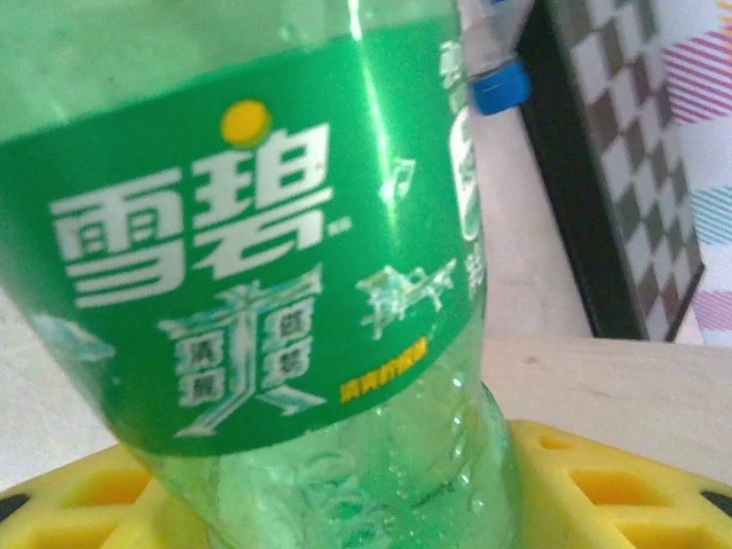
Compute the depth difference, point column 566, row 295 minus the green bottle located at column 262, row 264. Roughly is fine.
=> 334 mm
